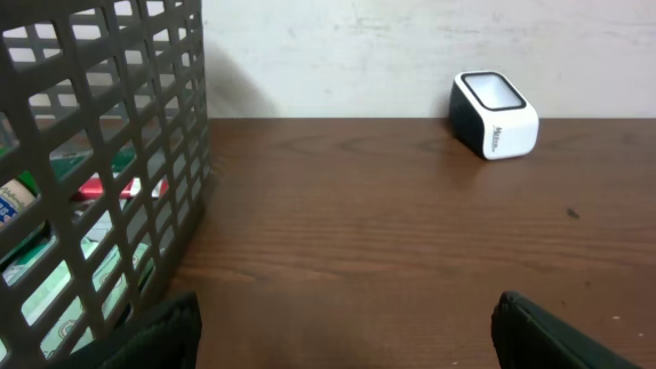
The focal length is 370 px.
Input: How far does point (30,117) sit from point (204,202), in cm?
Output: Roughly 28.2 cm in a straight line.
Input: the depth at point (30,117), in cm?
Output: It's 13.7 cm away.
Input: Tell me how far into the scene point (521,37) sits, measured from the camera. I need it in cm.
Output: The depth is 54.5 cm.
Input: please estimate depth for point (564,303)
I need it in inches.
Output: Roughly 11.7 in from the viewpoint.
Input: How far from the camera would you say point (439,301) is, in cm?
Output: I'd say 30.2 cm.
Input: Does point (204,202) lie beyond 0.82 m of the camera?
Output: No.
